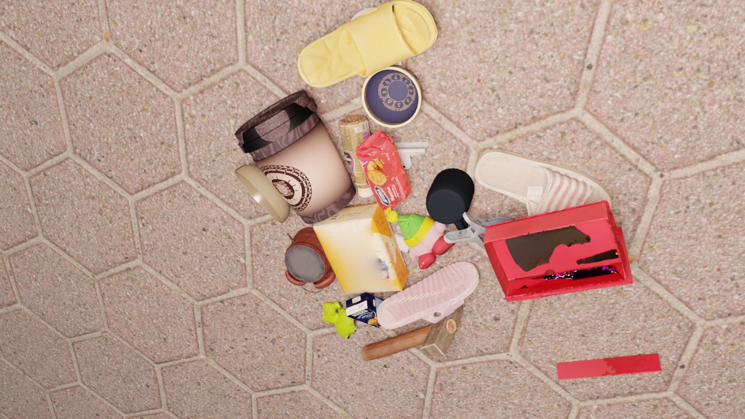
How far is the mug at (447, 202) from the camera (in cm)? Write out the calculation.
Edges: (457, 169), (458, 229)
Actual size: about 11.9 cm
Size in the image = sqrt((458 - 457)^2 + (229 - 169)^2) = 60 px
Focal length: about 530 px
Depth = focal length * actual size / size in the image = 530 * 11.9 / 60 = 105.1 cm
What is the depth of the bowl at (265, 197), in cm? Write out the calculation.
Edges: (241, 166), (286, 219)
Actual size: about 15.0 cm
Size in the image = sqrt((286 - 241)^2 + (219 - 166)^2) = 70 px
Depth = focal length * actual size / size in the image = 530 * 15.0 / 70 = 113.6 cm
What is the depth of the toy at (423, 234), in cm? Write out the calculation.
Edges: (385, 209), (435, 260)
Actual size: about 14.8 cm
Size in the image = sqrt((435 - 385)^2 + (260 - 209)^2) = 71 px
Depth = focal length * actual size / size in the image = 530 * 14.8 / 71 = 110.5 cm
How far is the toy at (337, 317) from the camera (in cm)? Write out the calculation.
Edges: (324, 303), (353, 332)
Actual size: about 10.1 cm
Size in the image = sqrt((353 - 324)^2 + (332 - 303)^2) = 41 px
Depth = focal length * actual size / size in the image = 530 * 10.1 / 41 = 130.6 cm
